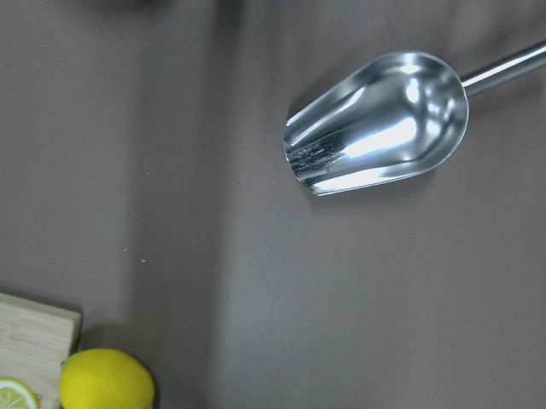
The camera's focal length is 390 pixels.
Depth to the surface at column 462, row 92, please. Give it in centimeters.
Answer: It's roughly 29.4 cm from the lens.
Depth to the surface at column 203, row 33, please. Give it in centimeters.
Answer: It's roughly 34.3 cm from the lens.
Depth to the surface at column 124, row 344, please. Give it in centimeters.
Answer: It's roughly 38.9 cm from the lens.
